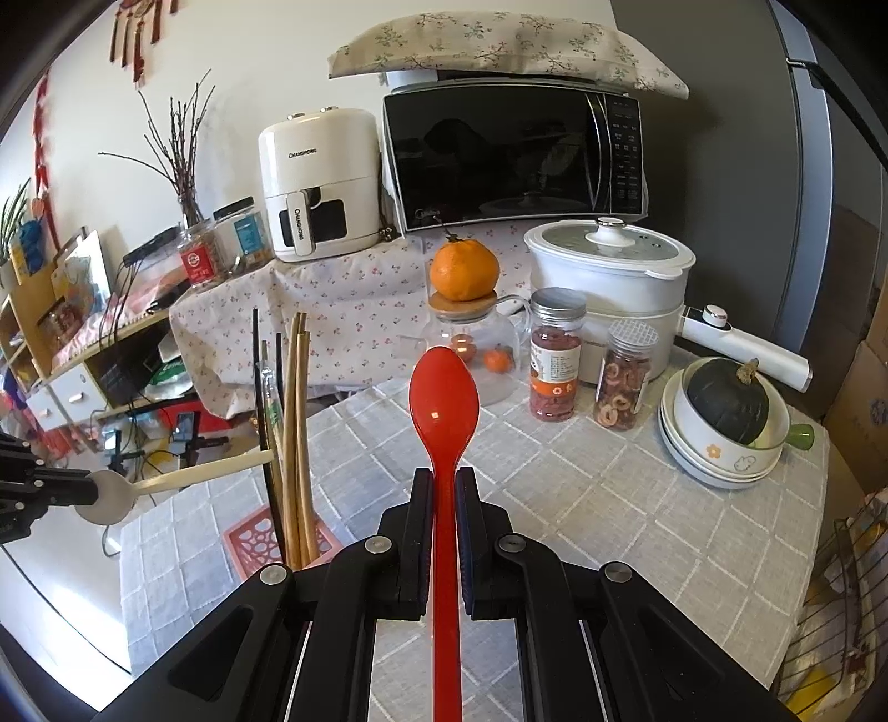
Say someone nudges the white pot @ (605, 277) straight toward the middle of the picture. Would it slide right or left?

left

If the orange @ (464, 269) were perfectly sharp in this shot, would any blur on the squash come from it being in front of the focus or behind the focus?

in front of the focus

